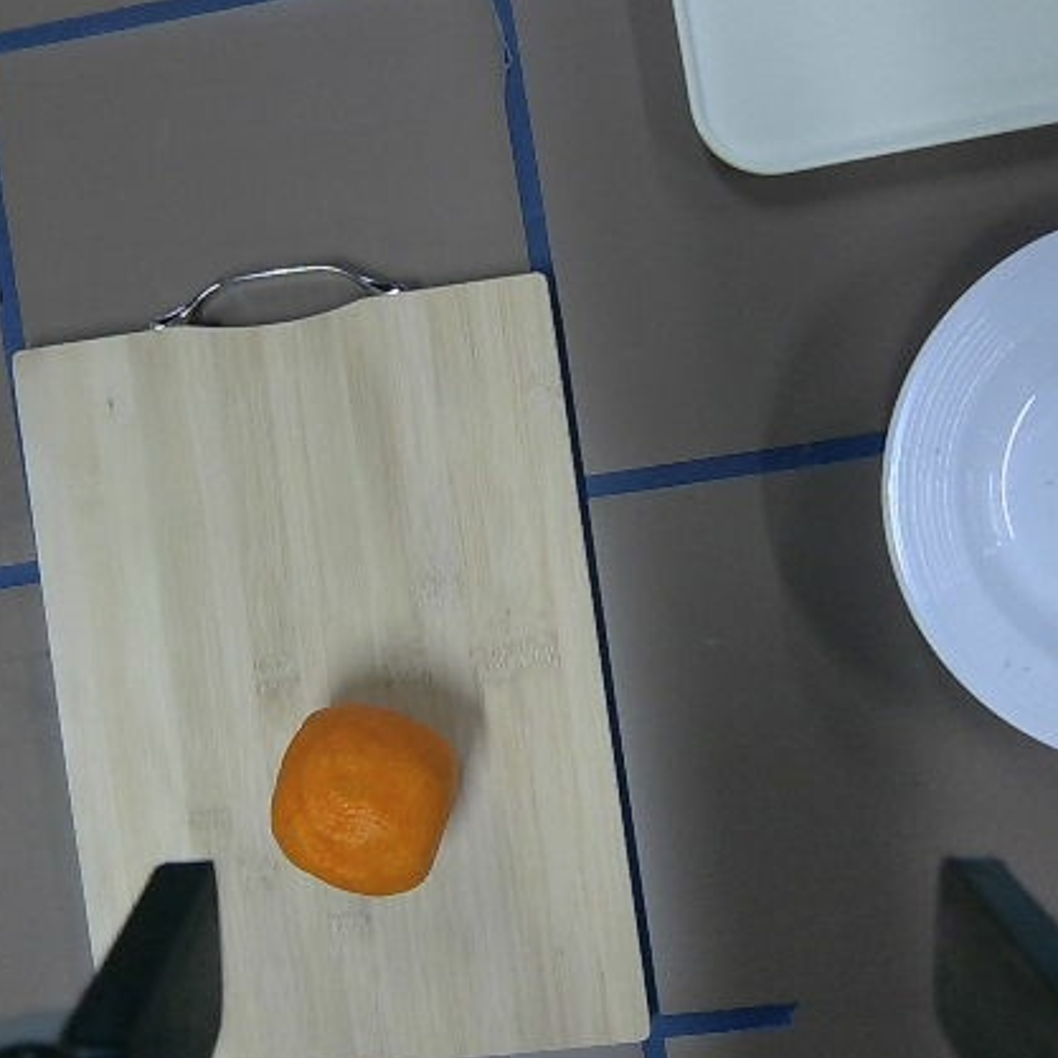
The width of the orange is 7.1 centimeters.
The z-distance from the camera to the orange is 44.5 centimeters.
